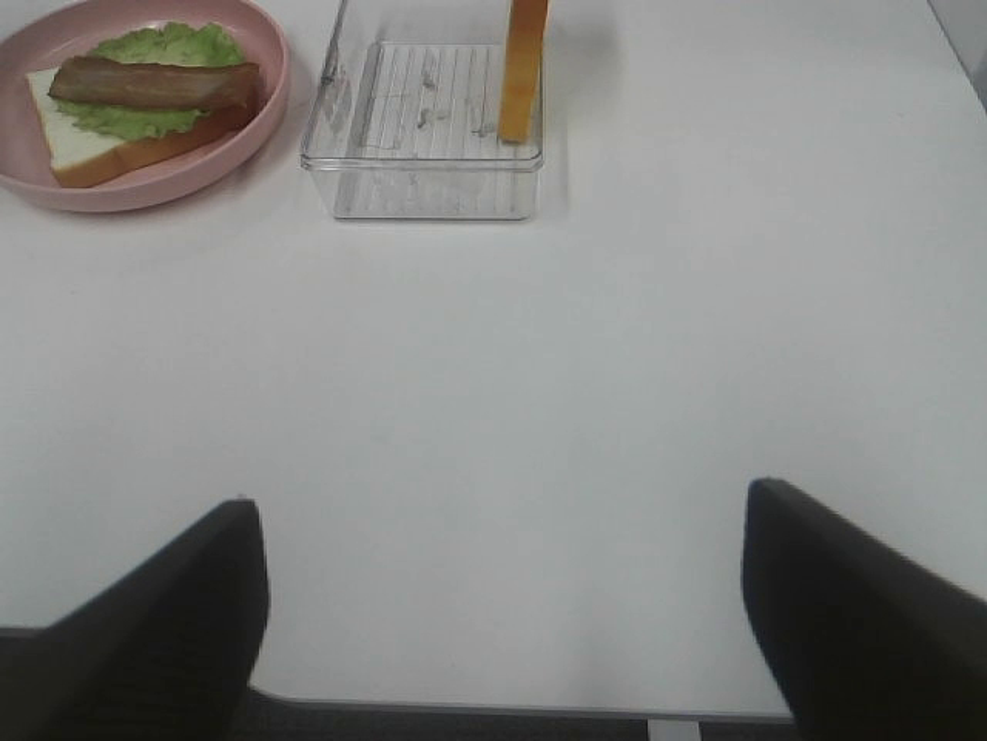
For a vector drawn from the sandwich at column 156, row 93 to the cheese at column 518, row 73 in image coordinates, does its horizontal component point left or right? Answer: right
If the sandwich got shoved away from the cheese, would it move to the right from the camera's view? Answer: no
